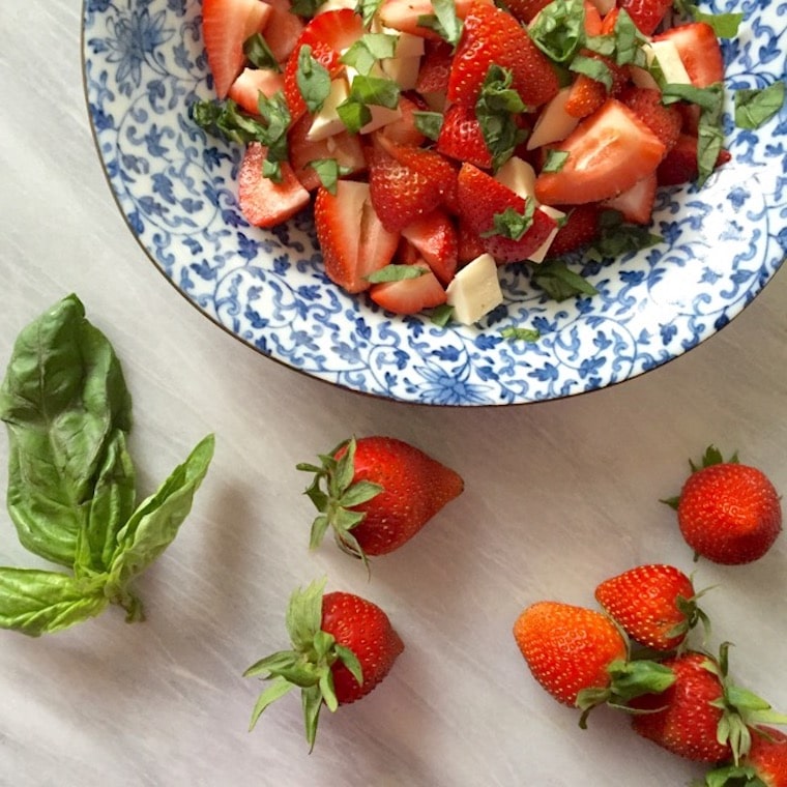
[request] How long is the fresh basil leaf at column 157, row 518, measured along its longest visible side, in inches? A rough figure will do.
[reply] It's 2 inches long.
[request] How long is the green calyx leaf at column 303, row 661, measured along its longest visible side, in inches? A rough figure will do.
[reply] It's 2 inches long.
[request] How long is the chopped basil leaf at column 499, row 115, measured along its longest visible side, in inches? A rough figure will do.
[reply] It's 1 inch long.
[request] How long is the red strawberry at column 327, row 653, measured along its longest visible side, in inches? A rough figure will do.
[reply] It's 2 inches long.
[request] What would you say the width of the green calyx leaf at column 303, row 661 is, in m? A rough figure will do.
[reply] Somewhere near 0.03 meters.
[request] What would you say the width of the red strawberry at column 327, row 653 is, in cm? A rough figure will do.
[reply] Approximately 3 centimeters.
